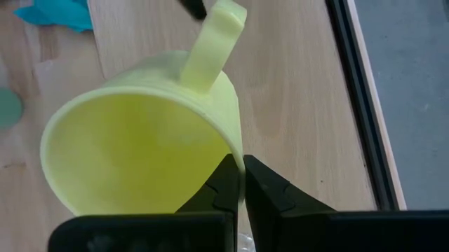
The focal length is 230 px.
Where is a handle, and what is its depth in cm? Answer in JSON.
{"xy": [223, 24], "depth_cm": 8.0}
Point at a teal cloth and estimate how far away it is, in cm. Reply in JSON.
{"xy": [64, 12], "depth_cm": 31.4}
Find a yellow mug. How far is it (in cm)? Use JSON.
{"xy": [139, 138], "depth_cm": 13.8}
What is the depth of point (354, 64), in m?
0.318
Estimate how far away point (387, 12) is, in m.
1.009
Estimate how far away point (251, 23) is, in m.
0.193
